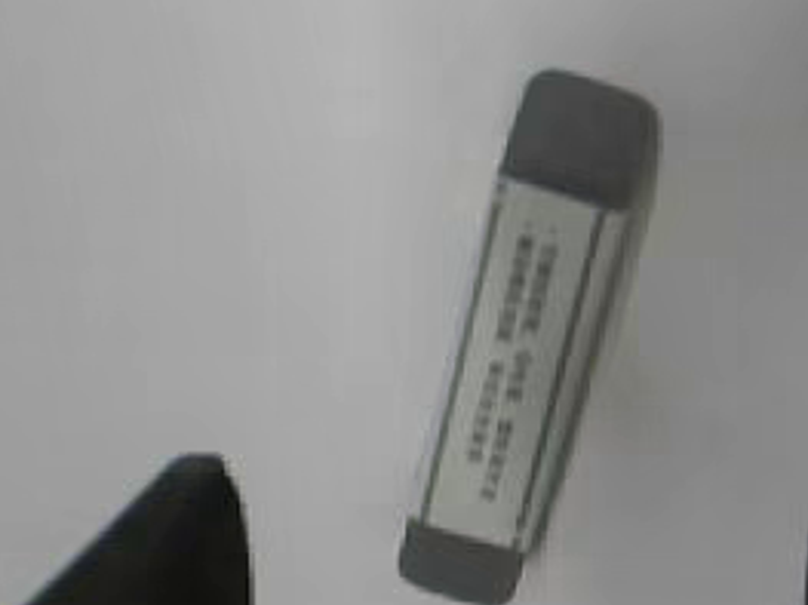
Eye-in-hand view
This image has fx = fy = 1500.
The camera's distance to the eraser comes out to 17.0 cm.
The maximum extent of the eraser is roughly 6.6 cm.
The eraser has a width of 1.7 cm.
